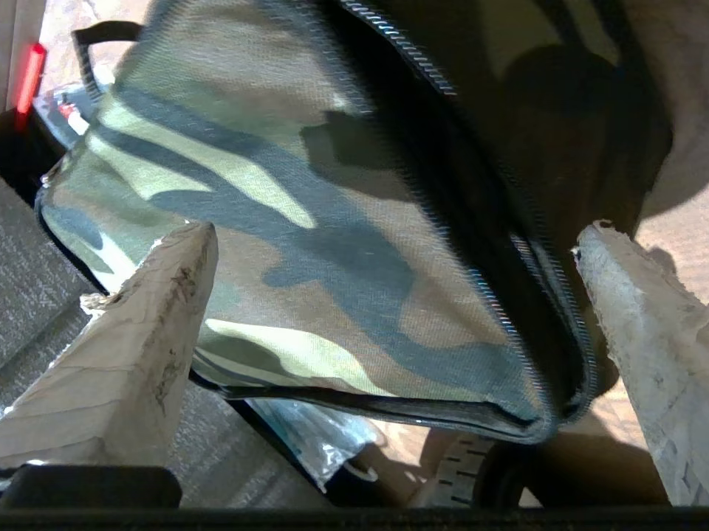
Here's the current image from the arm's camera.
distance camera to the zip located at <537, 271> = 15.7 centimeters.
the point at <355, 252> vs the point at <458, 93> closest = The point at <458, 93>.
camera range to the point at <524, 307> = 15.7 centimeters.
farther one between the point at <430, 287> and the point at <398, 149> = The point at <430, 287>.
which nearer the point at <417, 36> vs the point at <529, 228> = The point at <417, 36>.
